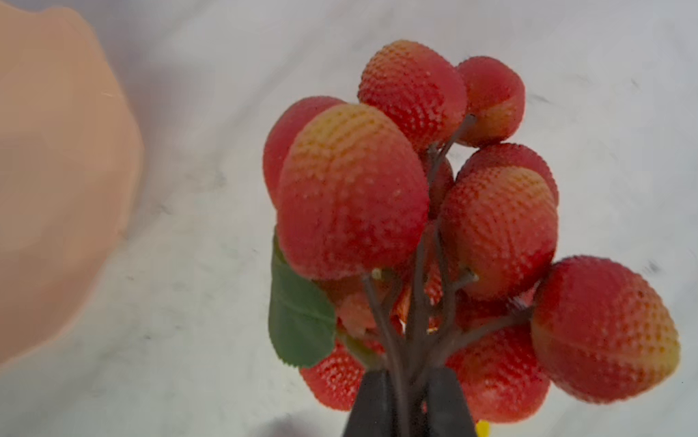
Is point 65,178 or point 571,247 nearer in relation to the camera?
point 571,247

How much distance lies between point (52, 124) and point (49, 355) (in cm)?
15.1

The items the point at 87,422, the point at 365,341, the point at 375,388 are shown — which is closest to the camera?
the point at 375,388

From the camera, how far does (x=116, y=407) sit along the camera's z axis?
0.35 meters

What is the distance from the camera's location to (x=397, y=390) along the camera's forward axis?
0.303 ft

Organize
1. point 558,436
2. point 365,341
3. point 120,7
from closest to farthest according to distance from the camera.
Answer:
point 365,341
point 558,436
point 120,7

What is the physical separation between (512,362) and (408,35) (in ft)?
0.94

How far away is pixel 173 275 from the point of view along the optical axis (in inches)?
14.12

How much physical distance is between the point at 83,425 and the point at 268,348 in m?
0.13

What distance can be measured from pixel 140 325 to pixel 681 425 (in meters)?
0.38

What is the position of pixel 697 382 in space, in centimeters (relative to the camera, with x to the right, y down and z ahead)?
(24.6, 10.7, 32.0)

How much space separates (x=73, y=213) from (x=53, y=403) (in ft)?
0.38

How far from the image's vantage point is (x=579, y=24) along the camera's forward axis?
346mm

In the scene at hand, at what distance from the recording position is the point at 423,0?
0.36 metres

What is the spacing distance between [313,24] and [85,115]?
0.18 m

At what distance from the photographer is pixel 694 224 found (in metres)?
0.33

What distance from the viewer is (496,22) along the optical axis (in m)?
0.35

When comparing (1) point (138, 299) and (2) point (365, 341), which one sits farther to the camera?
(1) point (138, 299)

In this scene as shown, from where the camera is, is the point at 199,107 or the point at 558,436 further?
the point at 199,107

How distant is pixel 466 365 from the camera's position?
135mm

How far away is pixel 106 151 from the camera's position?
343 mm

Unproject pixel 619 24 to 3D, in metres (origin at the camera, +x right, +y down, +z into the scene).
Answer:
(0.228, -0.151, 0.343)

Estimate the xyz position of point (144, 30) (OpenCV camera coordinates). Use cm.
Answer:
(-16.4, -14.5, 37.7)
